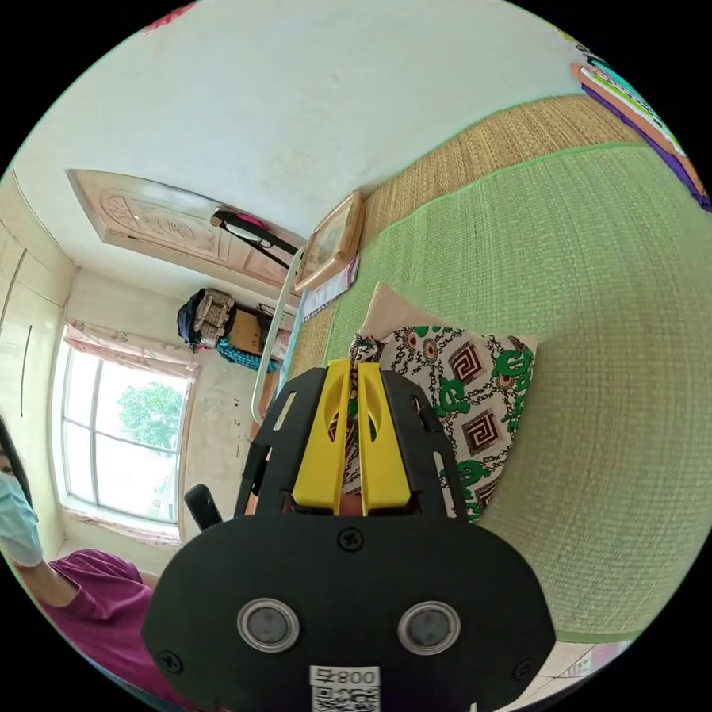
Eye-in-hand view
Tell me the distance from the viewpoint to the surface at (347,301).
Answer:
2.3 feet.
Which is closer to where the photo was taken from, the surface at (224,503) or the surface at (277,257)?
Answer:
The surface at (277,257).
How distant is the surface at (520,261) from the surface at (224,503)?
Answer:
12.6 feet.
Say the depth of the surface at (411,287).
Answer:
1.6 feet.
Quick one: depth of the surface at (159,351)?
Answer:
6.9 feet.
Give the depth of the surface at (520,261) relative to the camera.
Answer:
0.9 feet.
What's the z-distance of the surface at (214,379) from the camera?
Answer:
8.5 feet.
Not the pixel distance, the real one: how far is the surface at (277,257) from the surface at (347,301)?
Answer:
2.8 feet.
